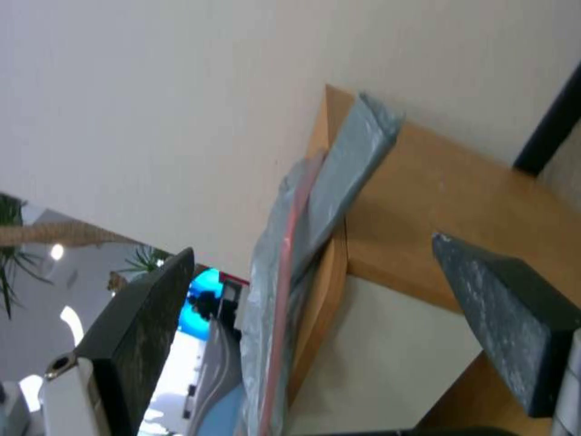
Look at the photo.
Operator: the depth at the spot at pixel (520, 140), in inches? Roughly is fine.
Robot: 22in.
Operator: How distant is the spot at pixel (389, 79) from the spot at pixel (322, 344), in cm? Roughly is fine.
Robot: 39cm.
